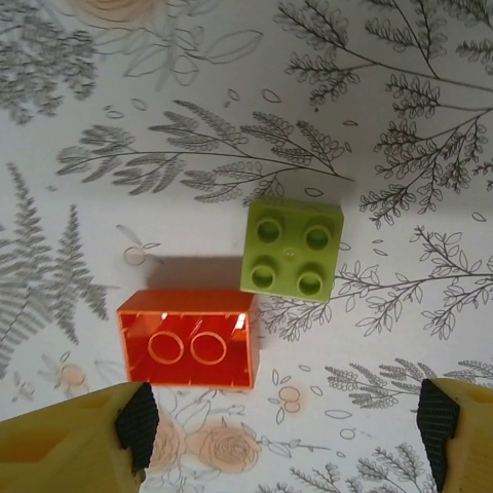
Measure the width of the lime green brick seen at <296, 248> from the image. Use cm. 3.1 cm
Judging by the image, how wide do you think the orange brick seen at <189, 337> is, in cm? 4.8 cm
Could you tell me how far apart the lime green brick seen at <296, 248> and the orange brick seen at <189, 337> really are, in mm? 52 mm
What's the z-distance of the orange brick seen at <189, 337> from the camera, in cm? 14.6 cm
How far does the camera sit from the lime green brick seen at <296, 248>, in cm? 13.4 cm
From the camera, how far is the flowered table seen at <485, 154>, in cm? 14.0 cm
